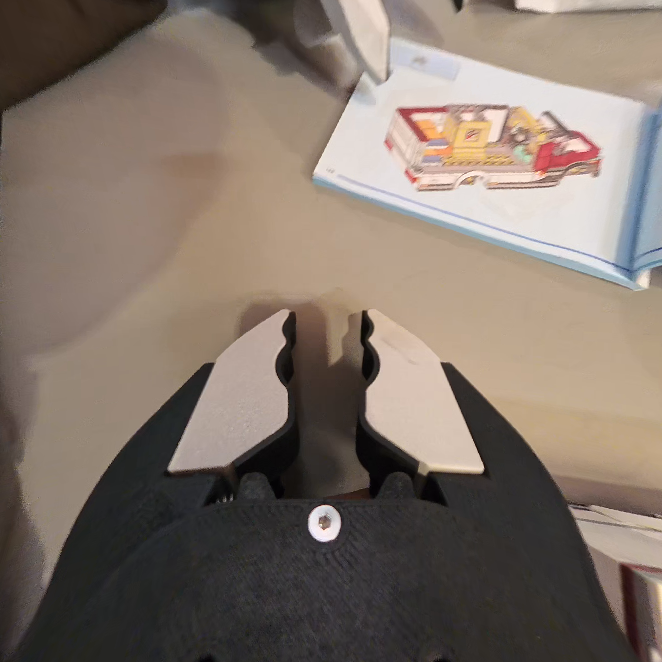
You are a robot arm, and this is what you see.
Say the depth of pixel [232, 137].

18.1 cm

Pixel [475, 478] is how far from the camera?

6.1 cm

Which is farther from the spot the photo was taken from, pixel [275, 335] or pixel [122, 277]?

pixel [122, 277]

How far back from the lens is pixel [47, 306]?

15.6 cm

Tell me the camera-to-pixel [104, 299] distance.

15.7 cm

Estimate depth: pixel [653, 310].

15.4 cm

